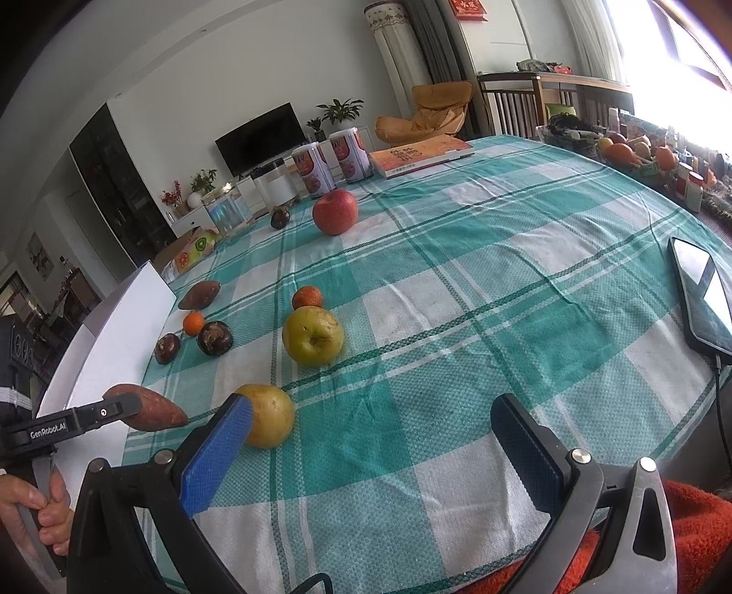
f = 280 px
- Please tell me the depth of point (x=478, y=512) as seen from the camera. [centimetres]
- 11.7 cm
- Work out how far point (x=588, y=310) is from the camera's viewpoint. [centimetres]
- 17.8 cm
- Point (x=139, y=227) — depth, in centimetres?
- 237.1 cm
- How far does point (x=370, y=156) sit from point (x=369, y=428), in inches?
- 23.9 in
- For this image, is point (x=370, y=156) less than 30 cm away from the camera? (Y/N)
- N
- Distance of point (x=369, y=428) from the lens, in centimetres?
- 17.9 cm
